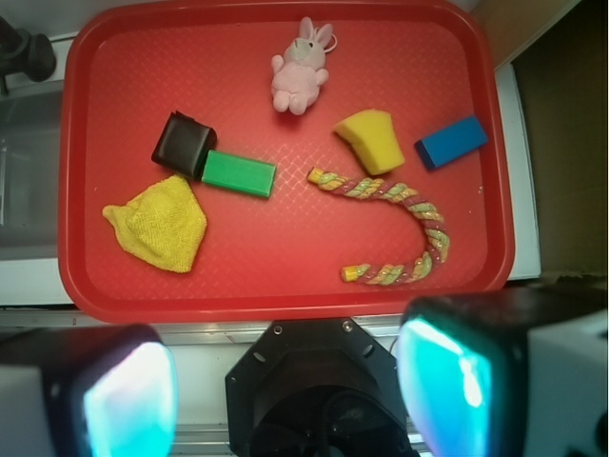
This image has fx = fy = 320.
(1) Next, the distance between the red tray located at (x=284, y=285) and the yellow sponge located at (x=372, y=141). (Unit: inches) Just the number.
Solution: 5.6
(2) Next, the distance between the pink bunny located at (x=301, y=68) and the green block located at (x=238, y=175). (Unit: inches) Just the number.
Solution: 4.1
(3) From end to end, how long is the green block in inches? Just the number.
Solution: 2.4
(4) How wide is the green block, for grasping purposes in inches? Just the number.
Solution: 1.2
